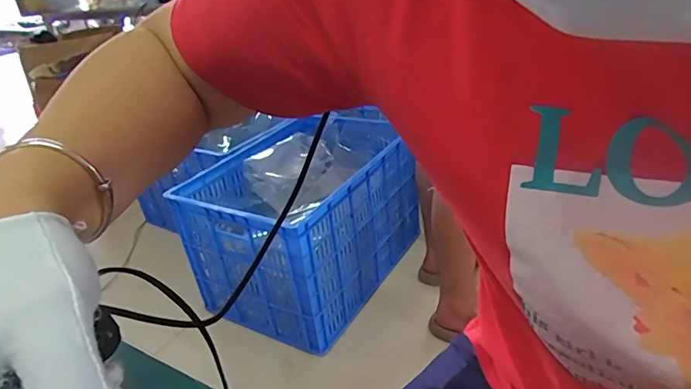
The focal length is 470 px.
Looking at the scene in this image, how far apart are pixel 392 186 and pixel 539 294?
3.722ft

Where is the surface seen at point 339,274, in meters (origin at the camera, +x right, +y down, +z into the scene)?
(-0.015, 0.205, 1.204)

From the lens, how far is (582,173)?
0.706 feet

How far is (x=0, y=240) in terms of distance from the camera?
0.176 m

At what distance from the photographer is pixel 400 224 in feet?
4.774

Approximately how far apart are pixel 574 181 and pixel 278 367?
112.0 cm

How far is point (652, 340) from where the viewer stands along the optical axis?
0.205 m

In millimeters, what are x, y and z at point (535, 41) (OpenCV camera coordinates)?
(85, -68, 210)

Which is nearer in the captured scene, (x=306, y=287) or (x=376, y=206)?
(x=306, y=287)

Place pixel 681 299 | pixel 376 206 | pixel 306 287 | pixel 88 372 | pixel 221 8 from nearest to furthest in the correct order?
1. pixel 88 372
2. pixel 681 299
3. pixel 221 8
4. pixel 306 287
5. pixel 376 206

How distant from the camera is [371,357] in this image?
1.299m

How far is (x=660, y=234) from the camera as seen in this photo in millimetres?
205

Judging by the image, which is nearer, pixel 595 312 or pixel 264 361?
pixel 595 312

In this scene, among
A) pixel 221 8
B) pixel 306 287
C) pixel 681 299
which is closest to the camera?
pixel 681 299

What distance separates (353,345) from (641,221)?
116.1 cm

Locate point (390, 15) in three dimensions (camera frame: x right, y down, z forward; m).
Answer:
(0.022, -0.087, 0.230)

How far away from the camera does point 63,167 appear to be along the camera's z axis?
0.760ft

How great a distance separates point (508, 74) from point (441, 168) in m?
0.066

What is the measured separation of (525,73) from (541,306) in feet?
0.378

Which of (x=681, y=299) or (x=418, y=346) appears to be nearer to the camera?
(x=681, y=299)

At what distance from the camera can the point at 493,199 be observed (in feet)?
0.768

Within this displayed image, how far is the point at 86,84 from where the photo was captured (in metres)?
0.303

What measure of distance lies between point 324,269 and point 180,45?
0.869m
